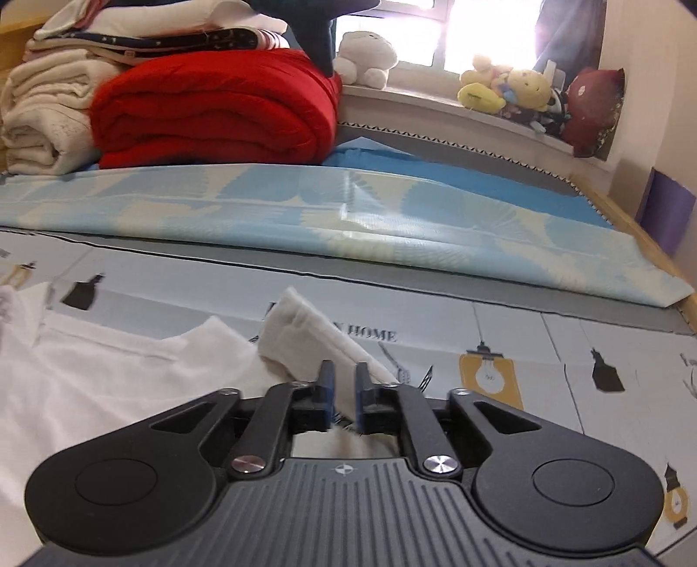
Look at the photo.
distance camera the spot at pixel (176,109)
A) 201.1 centimetres
B) 100.0 centimetres
C) 404.2 centimetres
D) 49.7 centimetres
D
How far away from the viewer does the spot at pixel (492,268) sit?
A) 68.3 centimetres
B) 22.5 centimetres
C) 12.9 centimetres
D) 39.2 centimetres
D
Distance of the spot at pixel (411,25) from the lens?
A) 133.8 centimetres
B) 85.4 centimetres
A
Range to the spot at pixel (607,302)?
A) 38.6 centimetres
B) 26.4 centimetres
A
Distance from camera: which is greater, the spot at pixel (86,160) or the spot at pixel (96,273)?
A) the spot at pixel (86,160)
B) the spot at pixel (96,273)
A
What depth would a depth sensor at the camera report for the spot at pixel (504,508)?
A) 6.0 centimetres
B) 4.2 centimetres
C) 8.6 centimetres
B
How far apart, point to point, are the spot at pixel (86,160) and the spot at pixel (504,508)?
A) 95.0 centimetres
B) 179.8 centimetres
C) 340.2 centimetres
A
